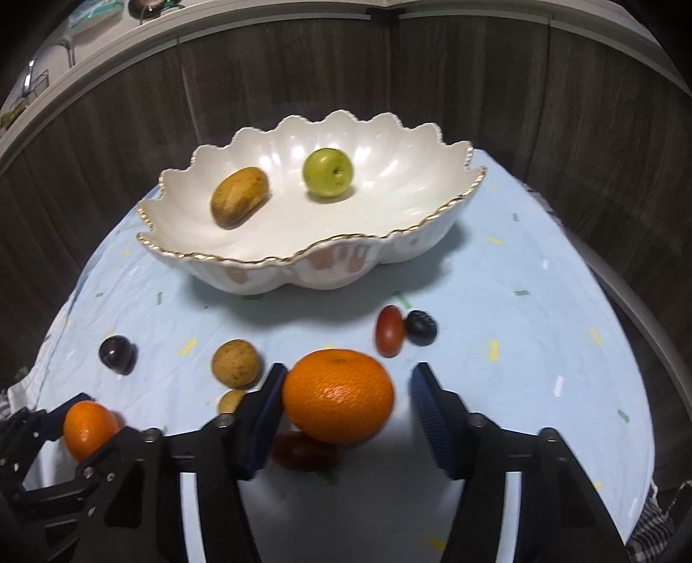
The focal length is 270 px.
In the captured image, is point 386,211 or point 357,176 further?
point 357,176

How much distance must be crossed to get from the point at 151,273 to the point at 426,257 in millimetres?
246

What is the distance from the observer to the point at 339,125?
279mm

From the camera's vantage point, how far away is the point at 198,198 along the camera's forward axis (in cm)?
22.6

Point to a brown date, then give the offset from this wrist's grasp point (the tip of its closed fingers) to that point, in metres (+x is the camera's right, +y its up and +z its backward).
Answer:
(303, 451), offset (-0.021, -0.029, 0.029)

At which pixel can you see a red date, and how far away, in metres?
(390, 331), 0.141 metres

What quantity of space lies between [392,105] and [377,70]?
101 mm

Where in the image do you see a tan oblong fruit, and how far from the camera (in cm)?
(239, 197), 21.5 cm

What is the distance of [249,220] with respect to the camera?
0.759 feet

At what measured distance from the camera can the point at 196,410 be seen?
0.124 m

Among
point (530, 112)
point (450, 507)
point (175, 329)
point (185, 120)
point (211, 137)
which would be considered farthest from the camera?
point (211, 137)

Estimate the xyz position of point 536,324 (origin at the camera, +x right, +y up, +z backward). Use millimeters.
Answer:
(124, -18, -146)

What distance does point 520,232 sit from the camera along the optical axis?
0.210 m

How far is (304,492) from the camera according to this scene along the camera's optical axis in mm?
98

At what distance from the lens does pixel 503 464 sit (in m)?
0.053

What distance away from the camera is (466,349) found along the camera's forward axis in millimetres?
142

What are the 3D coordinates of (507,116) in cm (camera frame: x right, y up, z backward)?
(25.0, 28.9, -29.5)

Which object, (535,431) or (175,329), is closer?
(535,431)

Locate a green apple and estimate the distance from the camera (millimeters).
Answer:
[328,173], 216 millimeters

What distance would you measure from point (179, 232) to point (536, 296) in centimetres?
28.5

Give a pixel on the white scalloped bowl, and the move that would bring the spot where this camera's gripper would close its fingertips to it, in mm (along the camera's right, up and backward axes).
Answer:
(277, 260), offset (-32, 53, 17)

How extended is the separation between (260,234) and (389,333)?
14.3 cm

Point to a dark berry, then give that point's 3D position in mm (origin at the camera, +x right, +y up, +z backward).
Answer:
(421,327), at (39, -16, -141)
